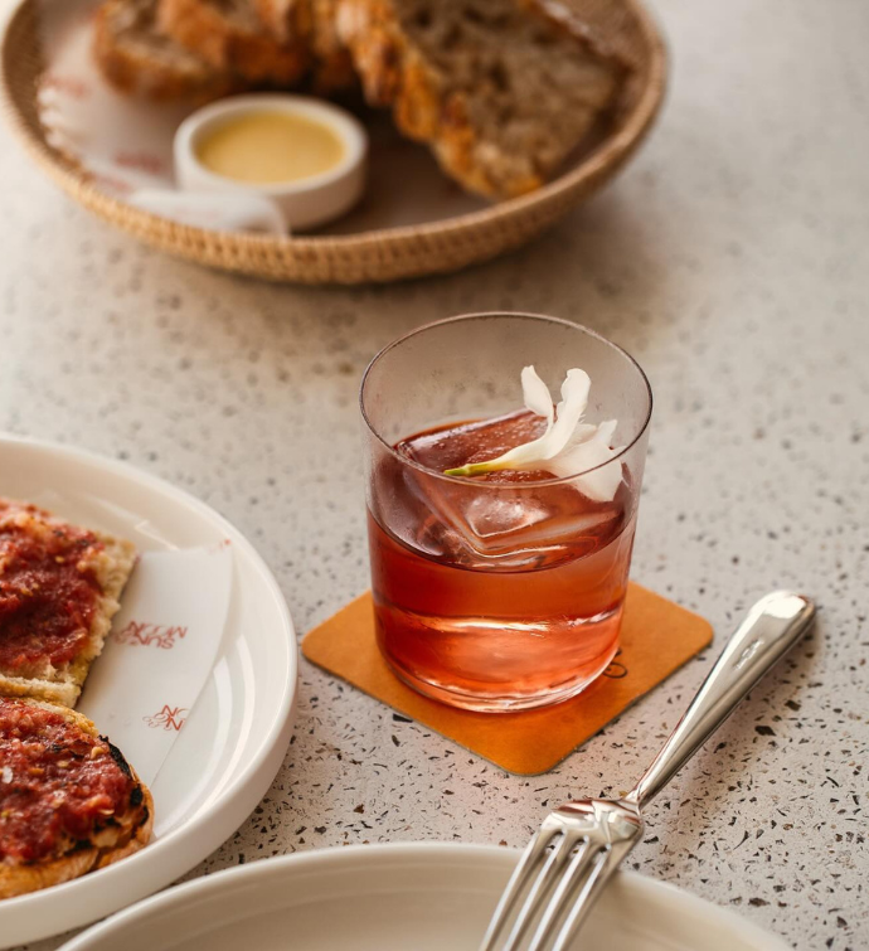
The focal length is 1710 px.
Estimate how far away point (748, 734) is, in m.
0.488
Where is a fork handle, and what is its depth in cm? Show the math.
Pixel: (731, 682)
Edges: (635, 802), (799, 596)
Size in the image = sqrt((799 - 635)**2 + (802 - 596)**2) = 263 px
True size ~ 7.5 cm
Depth = focal length * true size / size in the image = 1710 * 7.5 / 263 = 48.8 cm
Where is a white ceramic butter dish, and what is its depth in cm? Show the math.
Pixel: (275, 154)
Edges: (176, 139), (365, 169)
Size in the image = sqrt((365 - 176)**2 + (169 - 139)**2) = 191 px
True size ~ 8.3 cm
Depth = focal length * true size / size in the image = 1710 * 8.3 / 191 = 74.3 cm
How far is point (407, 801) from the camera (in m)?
0.468
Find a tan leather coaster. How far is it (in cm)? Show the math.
Pixel: (529, 728)
Edges: (306, 656), (710, 637)
Size in the image = sqrt((710 - 306)**2 + (656 - 637)**2) = 404 px
True size ~ 11.8 cm
Depth = focal length * true size / size in the image = 1710 * 11.8 / 404 = 49.9 cm
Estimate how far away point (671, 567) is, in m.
0.548
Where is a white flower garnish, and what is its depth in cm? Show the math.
Pixel: (562, 440)
Edges: (447, 469), (621, 467)
Size in the image = sqrt((621 - 447)**2 + (469 - 467)**2) = 174 px
True size ~ 4.6 cm
Depth = focal length * true size / size in the image = 1710 * 4.6 / 174 = 45.2 cm
